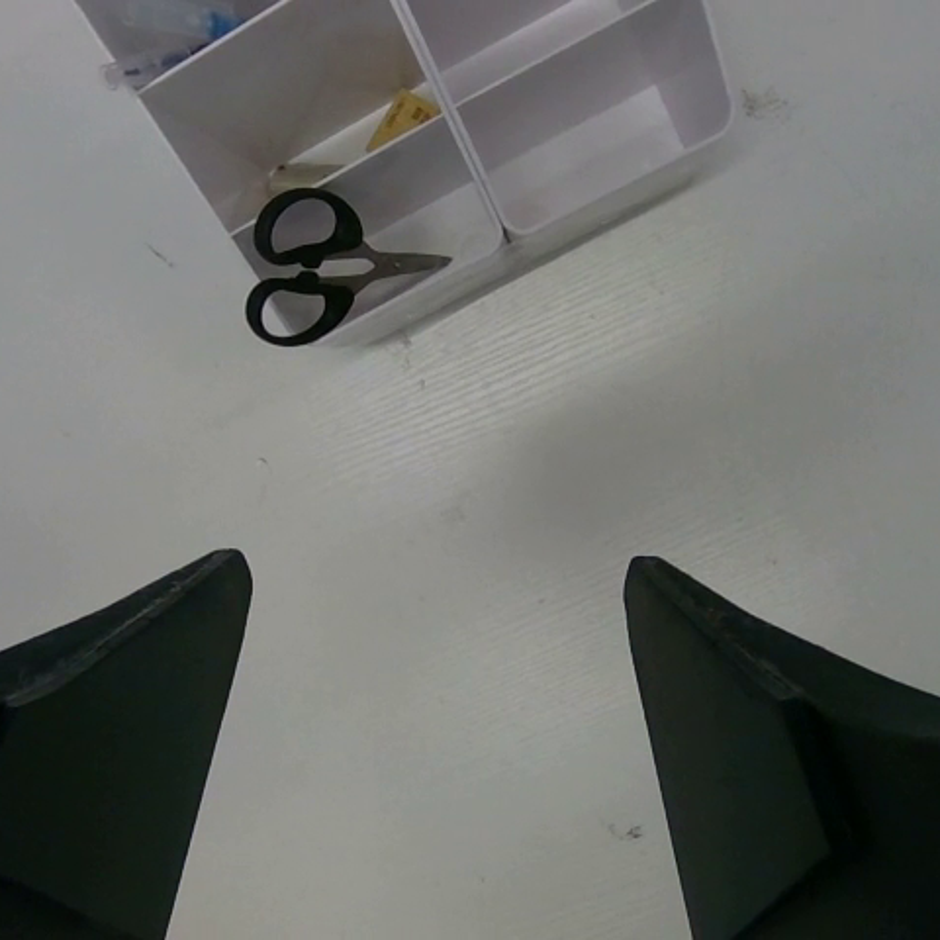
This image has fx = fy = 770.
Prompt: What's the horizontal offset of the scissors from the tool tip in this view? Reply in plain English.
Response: The horizontal offset in the image from the tool tip to the scissors is 4.5 centimetres to the left.

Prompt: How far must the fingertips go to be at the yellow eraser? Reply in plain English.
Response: The distance separating the yellow eraser from the fingertips is 27.1 centimetres.

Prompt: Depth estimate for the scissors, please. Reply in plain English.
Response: From the lens, the scissors is about 30.6 centimetres away.

